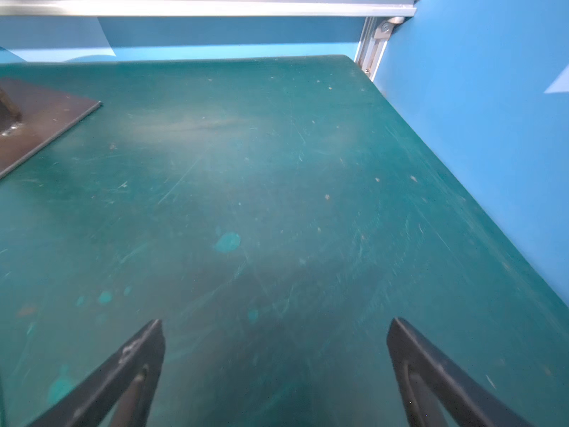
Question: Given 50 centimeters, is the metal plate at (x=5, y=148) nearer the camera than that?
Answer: Yes

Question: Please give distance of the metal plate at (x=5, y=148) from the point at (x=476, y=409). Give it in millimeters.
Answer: Straight line: 374 millimeters.

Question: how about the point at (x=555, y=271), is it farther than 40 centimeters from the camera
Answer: No

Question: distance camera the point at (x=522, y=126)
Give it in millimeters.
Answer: That's 233 millimeters.

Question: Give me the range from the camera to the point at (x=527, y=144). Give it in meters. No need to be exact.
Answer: That's 0.23 meters.

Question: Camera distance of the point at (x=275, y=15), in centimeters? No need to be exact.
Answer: That's 32 centimeters.

